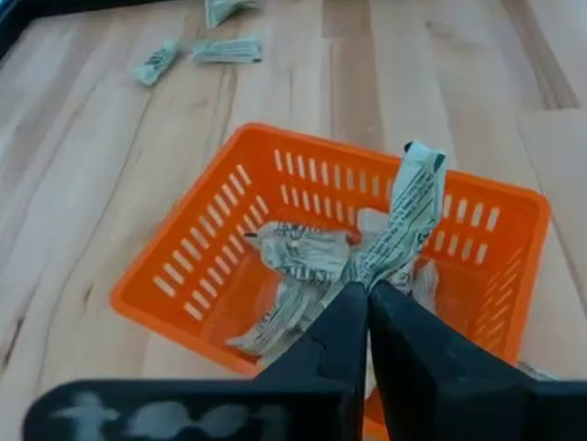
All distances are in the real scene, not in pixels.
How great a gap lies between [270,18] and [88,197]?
228mm

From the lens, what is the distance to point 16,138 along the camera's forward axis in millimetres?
355

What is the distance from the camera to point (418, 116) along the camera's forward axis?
11.16 inches

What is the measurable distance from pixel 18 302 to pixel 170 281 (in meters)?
0.12

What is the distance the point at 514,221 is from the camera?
17.2 centimetres

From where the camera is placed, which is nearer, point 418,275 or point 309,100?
point 418,275

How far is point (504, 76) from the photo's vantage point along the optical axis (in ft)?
0.96

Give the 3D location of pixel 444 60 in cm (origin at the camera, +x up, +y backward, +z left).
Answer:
(12.3, -31.4, -11.6)

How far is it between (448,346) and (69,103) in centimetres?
39.0

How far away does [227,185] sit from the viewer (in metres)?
0.22

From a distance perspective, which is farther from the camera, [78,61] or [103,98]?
[78,61]

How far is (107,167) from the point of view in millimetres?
314

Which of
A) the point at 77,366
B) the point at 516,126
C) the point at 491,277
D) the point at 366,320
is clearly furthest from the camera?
the point at 516,126

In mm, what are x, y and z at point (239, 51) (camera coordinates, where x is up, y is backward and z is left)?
(141, -357, 44)

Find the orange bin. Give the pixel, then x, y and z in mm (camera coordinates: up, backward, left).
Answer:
[185,254], at (-16, -203, 50)

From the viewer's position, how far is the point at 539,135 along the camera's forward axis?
9.98 inches

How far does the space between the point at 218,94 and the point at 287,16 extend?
115mm

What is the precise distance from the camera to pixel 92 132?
34.1 cm
